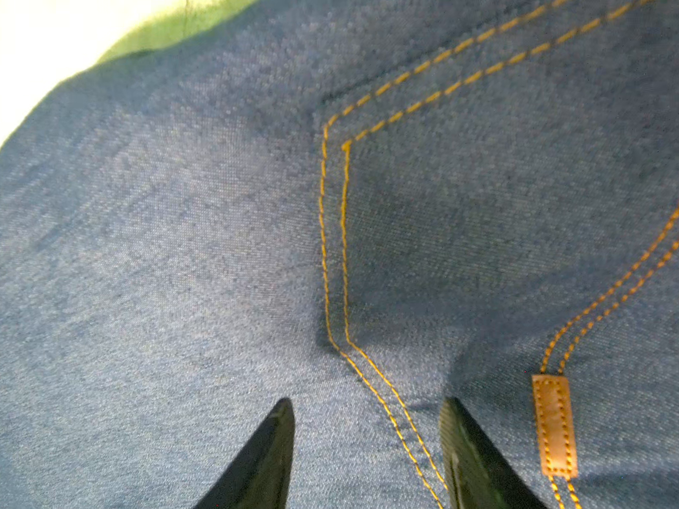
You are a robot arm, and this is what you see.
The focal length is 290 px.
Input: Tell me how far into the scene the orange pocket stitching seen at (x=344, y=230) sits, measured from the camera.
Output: Approximately 88mm
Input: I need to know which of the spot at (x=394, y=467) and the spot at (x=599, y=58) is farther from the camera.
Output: The spot at (x=394, y=467)
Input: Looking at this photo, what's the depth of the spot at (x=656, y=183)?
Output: Approximately 60mm
